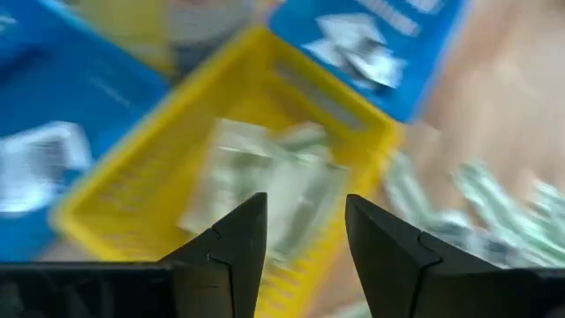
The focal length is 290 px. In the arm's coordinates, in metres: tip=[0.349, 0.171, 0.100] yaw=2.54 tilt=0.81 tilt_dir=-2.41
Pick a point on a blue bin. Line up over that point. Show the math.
Blue bin: pixel (73, 80)
Where the gripper would land: (272, 241)
Error right in the image ≈ -0.138 m
Error up in the image ≈ 0.100 m
Image right, in the arm's axes = (cos(yaw), sin(yaw)) = (cos(2.54), sin(2.54)) = (-0.824, 0.566)
Image up, in the arm's axes = (-sin(yaw), cos(yaw)) = (-0.566, -0.824)
Move = error right × image right + error up × image up = -0.138 × (-0.824, 0.566) + 0.100 × (-0.566, -0.824) = (0.057, -0.161) m
New position = tip + move = (0.349, 0.171) + (0.057, -0.161) = (0.406, 0.010) m
Distance to move = √(0.057² + (-0.161)²) = 0.171 m
Lined up before moving (within 0.02 m)? 0.171 ≥ 0.02, so no
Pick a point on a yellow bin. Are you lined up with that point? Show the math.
Yellow bin: pixel (259, 85)
Where the gripper would land: (272, 241)
Error right in the image ≈ -0.013 m
Error up in the image ≈ 0.111 m
Image right, in the arm's axes = (cos(yaw), sin(yaw)) = (cos(2.54), sin(2.54)) = (-0.824, 0.566)
Image up, in the arm's axes = (-sin(yaw), cos(yaw)) = (-0.566, -0.824)
Move = error right × image right + error up × image up = -0.013 × (-0.824, 0.566) + 0.111 × (-0.566, -0.824) = (-0.052, -0.099) m
New position = tip + move = (0.349, 0.171) + (-0.052, -0.099) = (0.297, 0.072) m
Distance to move = √((-0.052)² + (-0.099)²) = 0.112 m
Lined up (within 0.02 m)? 0.112 ≥ 0.02, so no
